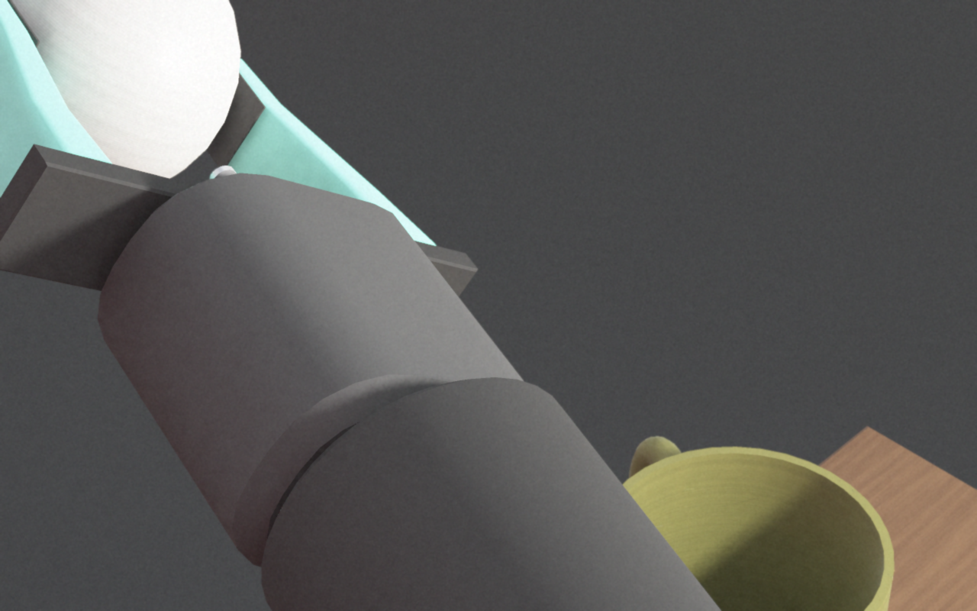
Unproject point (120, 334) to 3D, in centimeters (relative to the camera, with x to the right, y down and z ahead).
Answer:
(-6.4, 0.5, 45.5)

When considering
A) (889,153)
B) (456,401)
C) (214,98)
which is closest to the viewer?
(456,401)

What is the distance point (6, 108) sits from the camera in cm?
46.8

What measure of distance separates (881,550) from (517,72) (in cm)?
149.1

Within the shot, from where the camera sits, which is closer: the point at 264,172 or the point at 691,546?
the point at 264,172

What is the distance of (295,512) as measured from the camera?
1.375ft

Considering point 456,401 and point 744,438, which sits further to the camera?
point 744,438

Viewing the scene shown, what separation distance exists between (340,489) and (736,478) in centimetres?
44.6

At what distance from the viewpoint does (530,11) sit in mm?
2349

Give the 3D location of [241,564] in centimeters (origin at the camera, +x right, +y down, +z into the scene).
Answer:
(-17.0, 17.8, 180.9)

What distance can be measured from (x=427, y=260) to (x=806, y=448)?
1460 millimetres

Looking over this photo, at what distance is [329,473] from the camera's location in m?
0.417

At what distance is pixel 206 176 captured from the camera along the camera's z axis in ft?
7.057

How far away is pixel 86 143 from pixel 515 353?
153.4 centimetres

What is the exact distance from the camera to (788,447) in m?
1.912

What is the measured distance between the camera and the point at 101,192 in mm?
450

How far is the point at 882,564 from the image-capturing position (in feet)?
2.653

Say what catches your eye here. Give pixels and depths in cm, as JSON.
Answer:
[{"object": "mug", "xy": [765, 528], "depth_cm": 85.9}]
